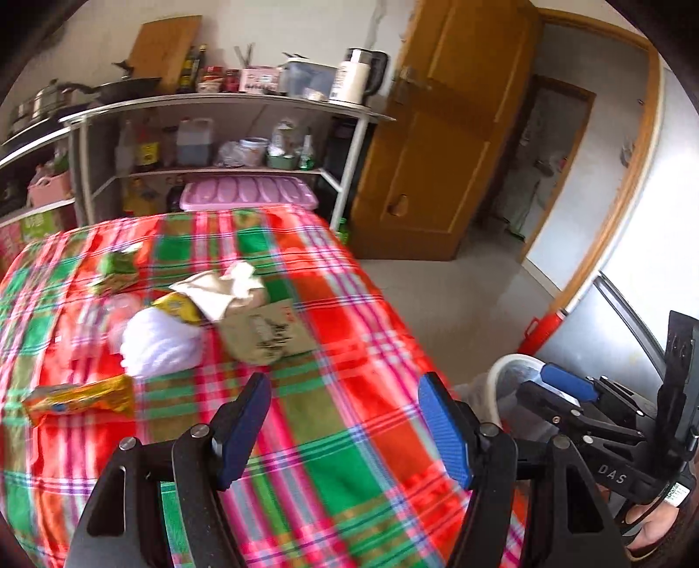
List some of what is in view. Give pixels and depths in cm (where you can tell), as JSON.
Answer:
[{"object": "crumpled paper bag", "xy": [258, 328], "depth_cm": 22.1}, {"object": "yellow wrapper", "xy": [78, 400]}, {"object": "white wad", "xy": [160, 344], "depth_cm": 14.2}, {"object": "plaid-covered table", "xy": [349, 358], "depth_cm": 24.2}]

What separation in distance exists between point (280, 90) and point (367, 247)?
868mm

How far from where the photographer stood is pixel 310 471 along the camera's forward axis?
159 millimetres

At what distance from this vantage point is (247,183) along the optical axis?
1.014m

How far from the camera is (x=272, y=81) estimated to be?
2.289ft

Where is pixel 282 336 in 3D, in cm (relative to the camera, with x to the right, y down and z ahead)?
(-5.7, 2.7, 23.2)

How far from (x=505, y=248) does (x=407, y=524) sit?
2854 millimetres

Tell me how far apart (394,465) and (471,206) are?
1.580 metres

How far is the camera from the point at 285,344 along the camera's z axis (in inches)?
8.80

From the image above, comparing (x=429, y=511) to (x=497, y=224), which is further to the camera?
(x=497, y=224)

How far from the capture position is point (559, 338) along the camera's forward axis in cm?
58.9

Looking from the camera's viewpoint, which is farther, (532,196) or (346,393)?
(532,196)

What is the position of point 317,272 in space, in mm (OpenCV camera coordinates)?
(-36, -40, 325)

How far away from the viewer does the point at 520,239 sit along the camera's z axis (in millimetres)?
2976

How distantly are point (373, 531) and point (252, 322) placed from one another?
0.620 ft

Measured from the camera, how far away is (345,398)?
21.1 cm

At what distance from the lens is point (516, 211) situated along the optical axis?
2.915 meters
